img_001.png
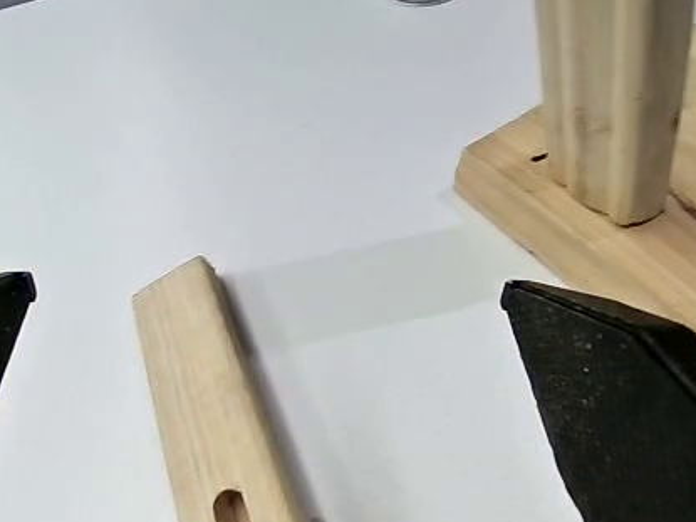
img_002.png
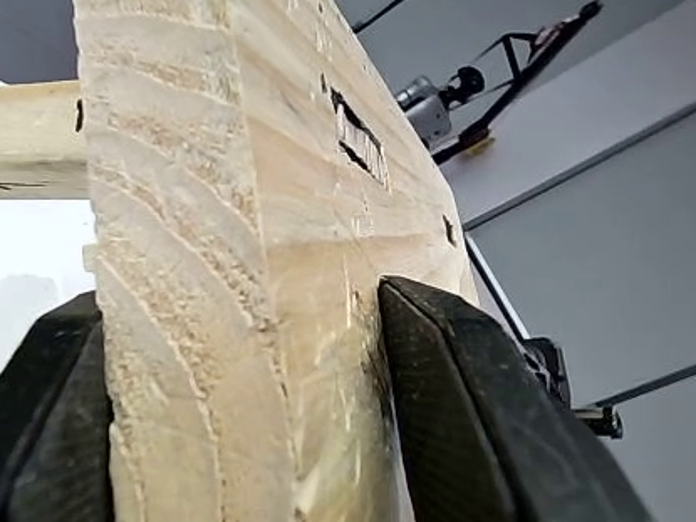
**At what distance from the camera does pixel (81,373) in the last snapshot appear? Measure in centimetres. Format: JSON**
{"result_cm": 6.1}

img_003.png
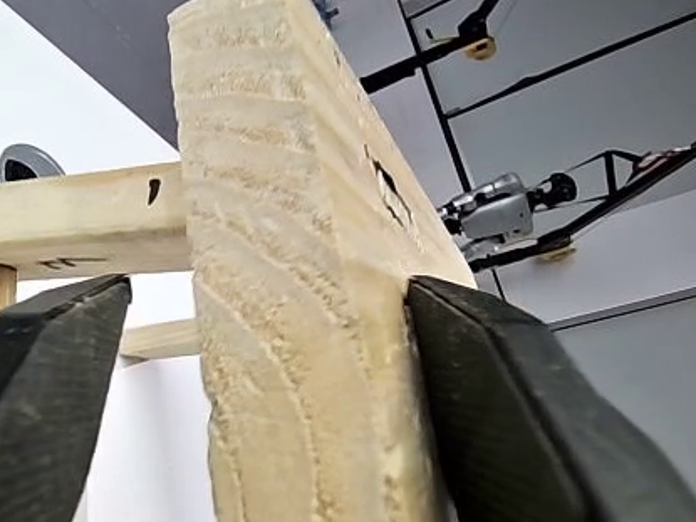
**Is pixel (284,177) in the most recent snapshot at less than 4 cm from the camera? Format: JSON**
{"result": false}

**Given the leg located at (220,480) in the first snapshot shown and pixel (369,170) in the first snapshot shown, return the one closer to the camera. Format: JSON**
{"result": "leg located at (220,480) in the first snapshot shown"}

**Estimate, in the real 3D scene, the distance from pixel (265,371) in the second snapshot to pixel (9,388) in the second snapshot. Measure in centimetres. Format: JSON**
{"result_cm": 3.1}

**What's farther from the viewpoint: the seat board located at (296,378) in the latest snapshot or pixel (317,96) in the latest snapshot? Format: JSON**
{"result": "pixel (317,96) in the latest snapshot"}

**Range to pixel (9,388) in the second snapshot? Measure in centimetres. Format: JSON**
{"result_cm": 5.7}

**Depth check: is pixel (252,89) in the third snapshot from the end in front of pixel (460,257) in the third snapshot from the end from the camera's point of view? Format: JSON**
{"result": false}

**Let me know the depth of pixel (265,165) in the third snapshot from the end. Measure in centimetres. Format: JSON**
{"result_cm": 25.6}

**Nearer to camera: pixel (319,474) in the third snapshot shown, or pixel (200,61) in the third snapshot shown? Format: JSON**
{"result": "pixel (319,474) in the third snapshot shown"}

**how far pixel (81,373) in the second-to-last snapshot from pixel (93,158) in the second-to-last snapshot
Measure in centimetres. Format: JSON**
{"result_cm": 3.3}

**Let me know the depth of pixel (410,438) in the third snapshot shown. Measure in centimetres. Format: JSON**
{"result_cm": 7.4}

